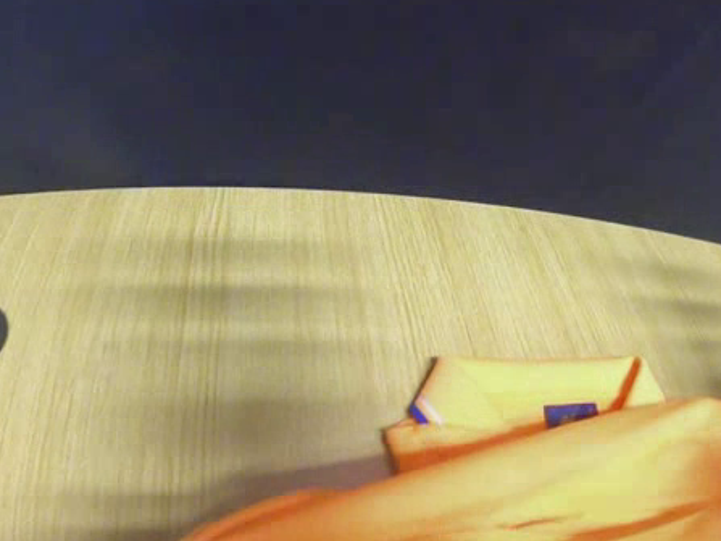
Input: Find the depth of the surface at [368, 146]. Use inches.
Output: 13.5 inches
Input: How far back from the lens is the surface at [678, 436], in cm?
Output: 26.7 centimetres
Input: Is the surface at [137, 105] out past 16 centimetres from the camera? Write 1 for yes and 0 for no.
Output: 1
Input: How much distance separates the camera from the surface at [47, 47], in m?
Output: 0.238 metres
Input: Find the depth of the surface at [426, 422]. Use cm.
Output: 25.8 centimetres
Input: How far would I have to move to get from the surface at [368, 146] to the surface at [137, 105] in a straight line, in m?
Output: 0.153 metres
